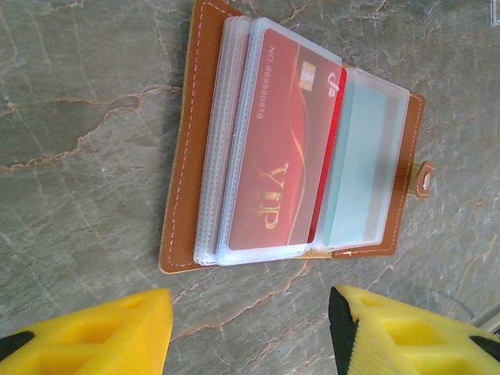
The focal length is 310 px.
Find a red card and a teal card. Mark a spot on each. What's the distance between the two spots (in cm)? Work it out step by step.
Red card: at (274, 155), depth: about 12.6 cm
Teal card: at (367, 164), depth: about 17.0 cm
Offset in the image plane: about 5.6 cm
Depth offset = 17.0 - 12.6 = 4.4 cm
Straight-line distance = sqrt(offset in the image plane^2 + depth offset^2) = sqrt(5.6^2 + 4.4^2) = 7.1 cm
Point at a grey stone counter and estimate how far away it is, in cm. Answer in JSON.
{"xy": [78, 117], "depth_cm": 10.0}
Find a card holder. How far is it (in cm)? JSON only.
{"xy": [181, 187], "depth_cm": 11.4}
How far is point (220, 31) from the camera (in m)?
0.112
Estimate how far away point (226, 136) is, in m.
0.114
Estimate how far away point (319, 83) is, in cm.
13.4
